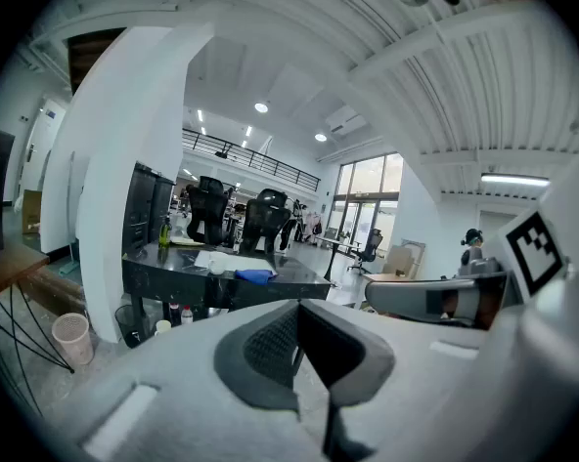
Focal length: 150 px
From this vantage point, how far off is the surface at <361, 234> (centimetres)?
535.6 centimetres
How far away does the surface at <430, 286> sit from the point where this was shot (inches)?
3.2 inches
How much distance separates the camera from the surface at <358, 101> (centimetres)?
124.0 centimetres
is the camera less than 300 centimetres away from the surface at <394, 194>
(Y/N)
N
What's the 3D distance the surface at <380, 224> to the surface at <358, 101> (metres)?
4.482 metres
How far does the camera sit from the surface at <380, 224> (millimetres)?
4733 millimetres
